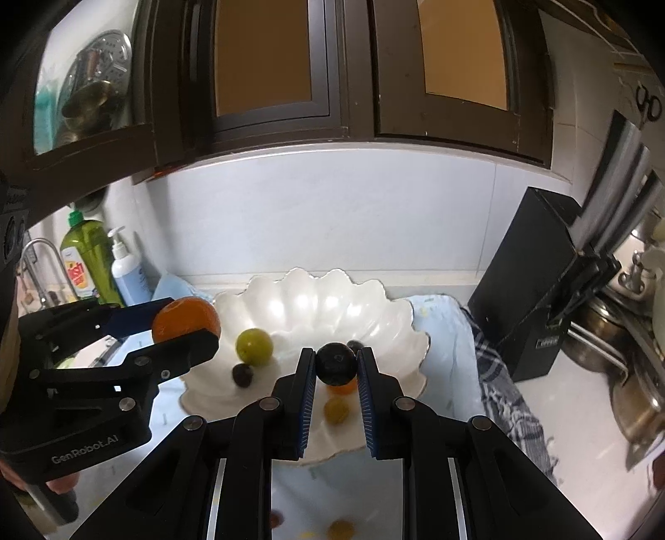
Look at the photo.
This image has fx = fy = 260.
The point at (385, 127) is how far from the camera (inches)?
~13.1 in.
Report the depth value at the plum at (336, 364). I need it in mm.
~114 mm.
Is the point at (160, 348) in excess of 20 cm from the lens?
No.
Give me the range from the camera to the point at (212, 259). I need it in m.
~0.396 m.
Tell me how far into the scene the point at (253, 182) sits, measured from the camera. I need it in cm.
~32.6 cm.
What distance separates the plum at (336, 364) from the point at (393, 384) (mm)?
~31 mm.
